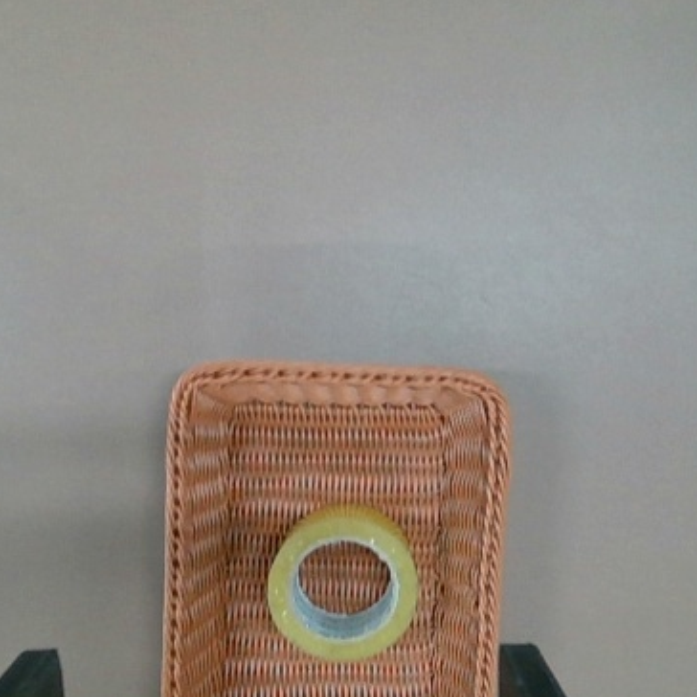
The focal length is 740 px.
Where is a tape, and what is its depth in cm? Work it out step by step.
Position in the image: (282, 588)
Opposite edges: (342, 506), (342, 661)
Size in pixels = 661 − 506 = 155 px
True size ≈ 11.6 cm
Depth = focal length × true size / size in pixels = 740 × 11.6 / 155 = 55.4 cm
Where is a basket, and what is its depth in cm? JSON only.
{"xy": [192, 579], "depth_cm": 55.5}
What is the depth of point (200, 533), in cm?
56.0
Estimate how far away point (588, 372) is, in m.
0.581
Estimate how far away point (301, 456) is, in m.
0.590
